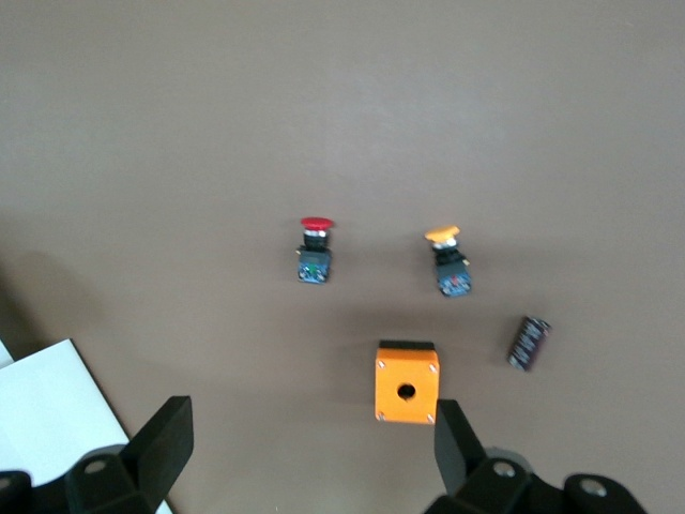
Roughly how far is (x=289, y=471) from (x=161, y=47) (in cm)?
59.4

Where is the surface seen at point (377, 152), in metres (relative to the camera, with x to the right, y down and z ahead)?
(0.038, -0.127, 0.495)

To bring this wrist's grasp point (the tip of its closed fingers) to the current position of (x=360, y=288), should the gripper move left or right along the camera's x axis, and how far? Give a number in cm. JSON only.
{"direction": "right", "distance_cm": 3.0}

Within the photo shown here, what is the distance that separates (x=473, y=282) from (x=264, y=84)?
35.0cm

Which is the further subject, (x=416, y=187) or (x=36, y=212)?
(x=36, y=212)

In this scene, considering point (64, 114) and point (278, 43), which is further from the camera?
point (64, 114)

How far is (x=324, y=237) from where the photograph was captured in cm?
50.0

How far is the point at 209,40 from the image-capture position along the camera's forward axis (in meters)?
0.496

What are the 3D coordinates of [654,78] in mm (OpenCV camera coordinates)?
(333, -194, 442)

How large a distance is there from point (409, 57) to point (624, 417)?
515 millimetres

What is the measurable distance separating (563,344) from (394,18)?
437 millimetres

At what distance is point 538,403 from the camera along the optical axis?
1.735ft

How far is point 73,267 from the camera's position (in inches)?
22.81

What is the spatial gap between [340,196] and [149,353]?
357 millimetres

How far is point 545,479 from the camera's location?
1.798 feet

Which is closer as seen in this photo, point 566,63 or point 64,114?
point 566,63

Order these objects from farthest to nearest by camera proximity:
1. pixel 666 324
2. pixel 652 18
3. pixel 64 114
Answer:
pixel 64 114 > pixel 666 324 > pixel 652 18

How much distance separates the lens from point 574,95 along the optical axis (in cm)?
45.5

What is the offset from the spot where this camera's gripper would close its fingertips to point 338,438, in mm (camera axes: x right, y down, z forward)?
(2, 191, 412)

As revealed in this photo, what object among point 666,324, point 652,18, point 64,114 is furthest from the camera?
point 64,114

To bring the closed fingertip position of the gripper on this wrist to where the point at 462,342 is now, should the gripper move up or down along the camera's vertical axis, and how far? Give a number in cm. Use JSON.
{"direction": "down", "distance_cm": 4.6}

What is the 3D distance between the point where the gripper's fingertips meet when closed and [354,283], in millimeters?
368

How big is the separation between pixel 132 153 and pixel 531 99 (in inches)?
19.46

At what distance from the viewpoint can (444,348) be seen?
20.91 inches

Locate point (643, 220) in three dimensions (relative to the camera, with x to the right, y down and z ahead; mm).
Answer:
(343, -44, 471)

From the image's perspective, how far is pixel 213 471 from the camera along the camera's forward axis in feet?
2.015

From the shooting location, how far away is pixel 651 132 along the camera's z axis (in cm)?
45.2
